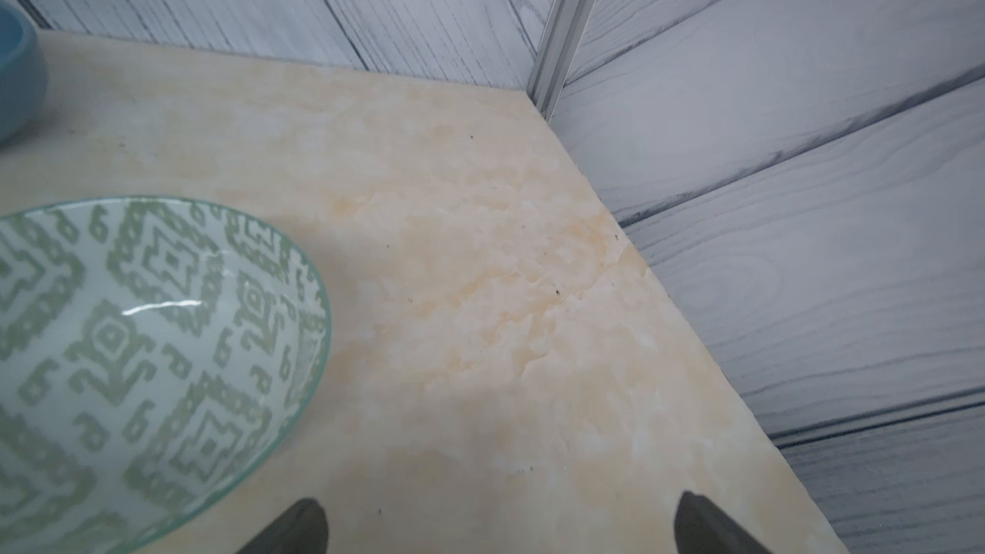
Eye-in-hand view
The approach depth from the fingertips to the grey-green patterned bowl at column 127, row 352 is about 2.1 inches.
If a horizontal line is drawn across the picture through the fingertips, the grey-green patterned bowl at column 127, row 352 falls above it.
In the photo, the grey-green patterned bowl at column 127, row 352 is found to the left of the gripper.
